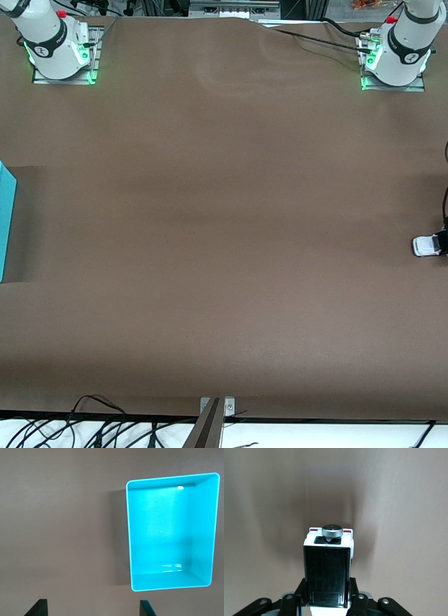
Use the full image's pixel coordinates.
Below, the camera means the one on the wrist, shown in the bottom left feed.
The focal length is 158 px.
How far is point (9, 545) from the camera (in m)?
0.562
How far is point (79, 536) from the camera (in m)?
0.548
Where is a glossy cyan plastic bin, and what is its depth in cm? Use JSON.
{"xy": [170, 501], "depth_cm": 51.3}
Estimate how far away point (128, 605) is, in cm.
60.7
